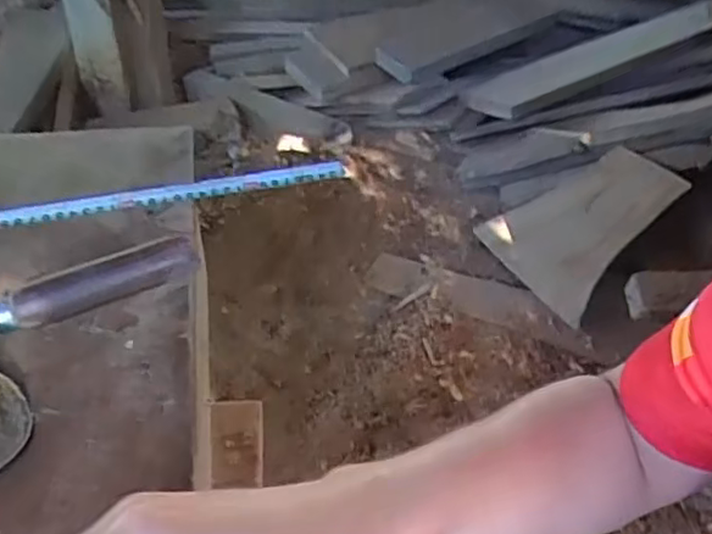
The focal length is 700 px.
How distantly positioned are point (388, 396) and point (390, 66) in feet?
3.605

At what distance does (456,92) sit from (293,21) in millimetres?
824

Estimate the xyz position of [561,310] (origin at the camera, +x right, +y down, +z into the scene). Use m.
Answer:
(0.430, 0.091, 1.478)

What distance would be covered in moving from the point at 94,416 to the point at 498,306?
4.001 ft

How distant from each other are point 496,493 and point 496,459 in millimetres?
21

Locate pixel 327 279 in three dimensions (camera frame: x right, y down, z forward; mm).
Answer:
(-66, 29, 1603)

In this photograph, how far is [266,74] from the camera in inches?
87.88

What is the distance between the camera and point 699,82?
1.757 metres

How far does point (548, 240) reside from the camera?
158.6cm

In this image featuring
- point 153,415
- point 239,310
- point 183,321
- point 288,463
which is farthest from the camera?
point 239,310

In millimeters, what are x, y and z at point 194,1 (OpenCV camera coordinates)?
(-613, -1007, 2624)

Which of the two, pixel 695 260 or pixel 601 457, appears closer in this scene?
pixel 601 457

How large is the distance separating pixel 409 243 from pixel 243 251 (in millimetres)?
410

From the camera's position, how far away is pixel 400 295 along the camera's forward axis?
5.201 ft

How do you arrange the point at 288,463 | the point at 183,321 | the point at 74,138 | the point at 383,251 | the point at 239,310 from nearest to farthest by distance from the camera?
the point at 183,321 < the point at 74,138 < the point at 288,463 < the point at 239,310 < the point at 383,251

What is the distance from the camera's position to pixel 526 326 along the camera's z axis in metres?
1.471

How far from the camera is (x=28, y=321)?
42.1cm

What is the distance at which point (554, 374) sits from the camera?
4.628ft

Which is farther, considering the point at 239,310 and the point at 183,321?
the point at 239,310

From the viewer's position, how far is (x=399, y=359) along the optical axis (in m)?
1.378

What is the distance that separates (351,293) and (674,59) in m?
1.138

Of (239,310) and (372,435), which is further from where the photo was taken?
(239,310)

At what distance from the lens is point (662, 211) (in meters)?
1.529
